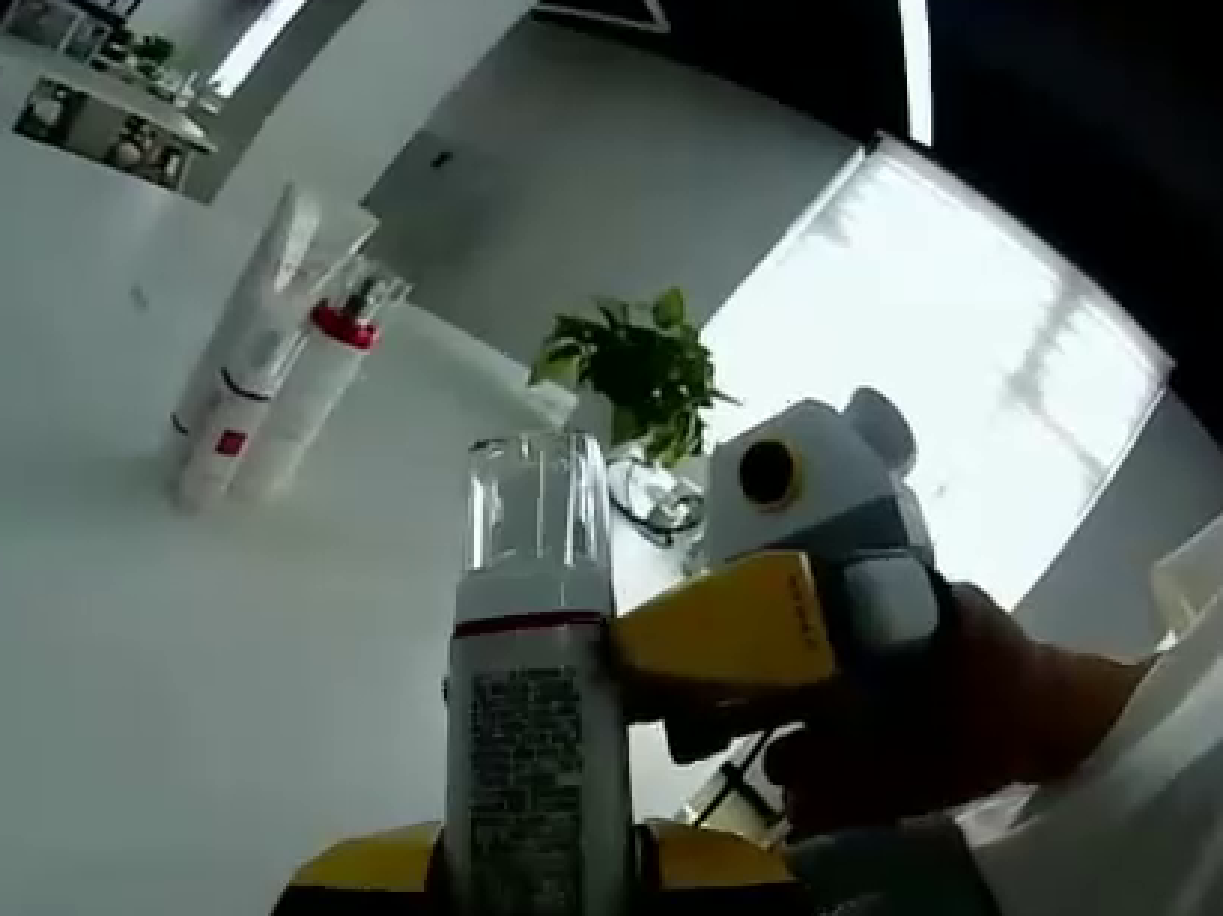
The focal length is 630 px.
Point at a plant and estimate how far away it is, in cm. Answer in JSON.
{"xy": [645, 362], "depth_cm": 116.9}
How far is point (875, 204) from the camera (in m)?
2.377
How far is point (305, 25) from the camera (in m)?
2.047
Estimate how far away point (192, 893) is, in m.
0.162
